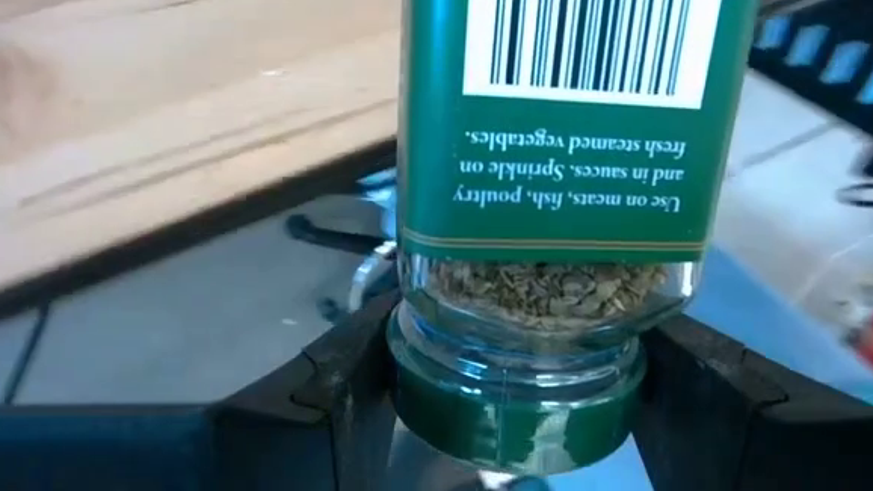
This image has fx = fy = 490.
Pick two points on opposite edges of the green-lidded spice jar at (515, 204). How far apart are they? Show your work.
Real size ≈ 4.5 cm
Edge pixels: (399, 199), (711, 213)
Apparent size = √((711 − 399)² + (213 − 199)²) = 312 px
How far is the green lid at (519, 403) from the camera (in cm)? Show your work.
Real size ≈ 3.9 cm
Edge pixels: (396, 383), (630, 422)
Apparent size = √((630 − 396)² + (422 − 383)²) = 237 px
Distance = focal length × real size ÷ apparent size = 490 × 3.9 ÷ 237 = 8.1 cm
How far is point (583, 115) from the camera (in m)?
0.065
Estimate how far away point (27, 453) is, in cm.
3.6
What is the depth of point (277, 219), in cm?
25.4
